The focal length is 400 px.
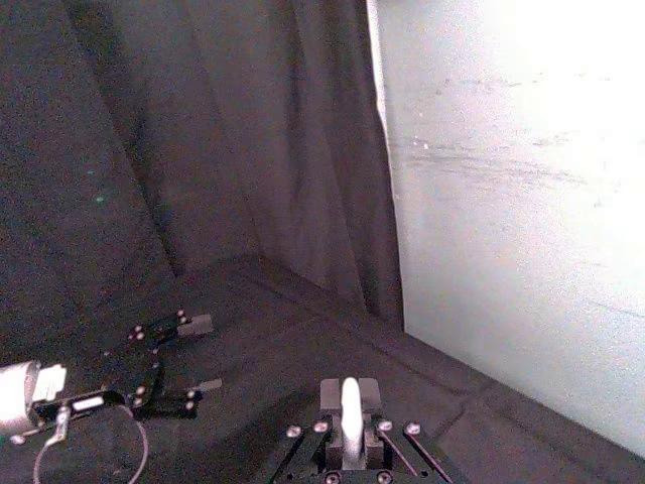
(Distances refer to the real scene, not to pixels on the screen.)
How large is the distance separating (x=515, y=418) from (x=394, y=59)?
65.1cm

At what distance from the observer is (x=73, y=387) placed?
1.102 feet

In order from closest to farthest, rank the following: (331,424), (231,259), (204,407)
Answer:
(331,424), (204,407), (231,259)

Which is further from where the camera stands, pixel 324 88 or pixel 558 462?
pixel 324 88

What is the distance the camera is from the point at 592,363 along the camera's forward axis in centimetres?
65.5

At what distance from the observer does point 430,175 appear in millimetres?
789

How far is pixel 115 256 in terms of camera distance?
754mm

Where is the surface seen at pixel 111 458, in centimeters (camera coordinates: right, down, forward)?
(-22.0, 22.5, 41.0)

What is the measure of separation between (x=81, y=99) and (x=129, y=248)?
0.901 ft

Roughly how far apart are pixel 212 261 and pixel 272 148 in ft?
0.899

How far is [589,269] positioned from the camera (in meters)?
0.608

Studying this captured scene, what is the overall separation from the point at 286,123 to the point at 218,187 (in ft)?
0.626

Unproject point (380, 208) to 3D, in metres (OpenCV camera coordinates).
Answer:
(0.127, -0.075, 0.863)

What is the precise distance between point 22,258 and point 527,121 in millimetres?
858

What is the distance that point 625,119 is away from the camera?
1.666 feet

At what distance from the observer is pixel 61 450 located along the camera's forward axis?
43.0 centimetres

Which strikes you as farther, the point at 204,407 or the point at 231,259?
the point at 231,259

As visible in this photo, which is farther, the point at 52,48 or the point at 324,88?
the point at 324,88

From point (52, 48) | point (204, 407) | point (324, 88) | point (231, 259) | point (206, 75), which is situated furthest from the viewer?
point (231, 259)

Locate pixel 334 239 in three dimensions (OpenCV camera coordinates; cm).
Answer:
(2.8, -0.7, 91.7)

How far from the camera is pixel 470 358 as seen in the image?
871 mm

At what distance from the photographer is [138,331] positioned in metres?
0.385

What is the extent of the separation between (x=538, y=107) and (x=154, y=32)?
0.636m
